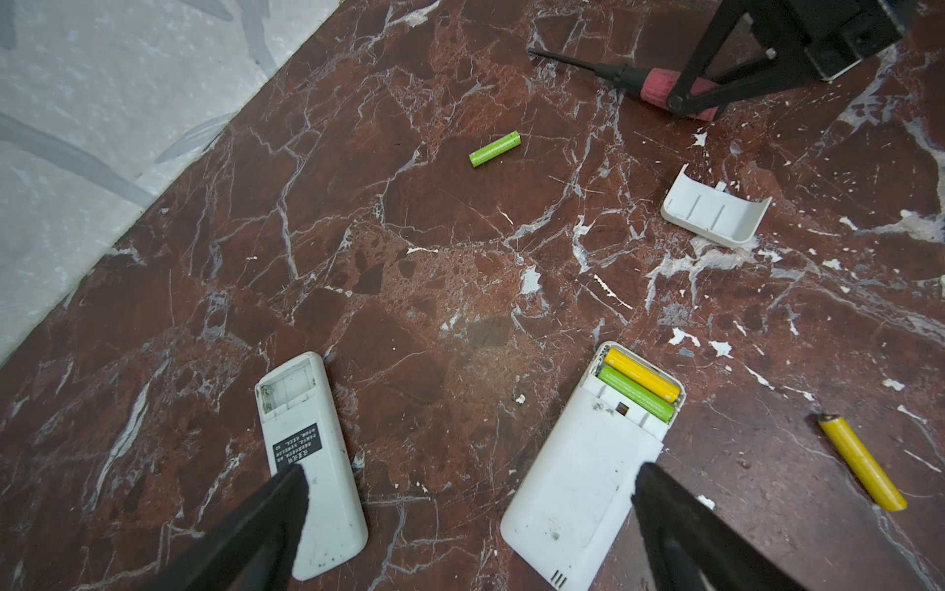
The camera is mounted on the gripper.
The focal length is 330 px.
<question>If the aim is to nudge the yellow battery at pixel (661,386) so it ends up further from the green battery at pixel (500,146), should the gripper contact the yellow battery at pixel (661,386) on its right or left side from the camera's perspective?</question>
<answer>left</answer>
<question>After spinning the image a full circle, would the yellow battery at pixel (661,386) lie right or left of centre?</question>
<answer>right</answer>
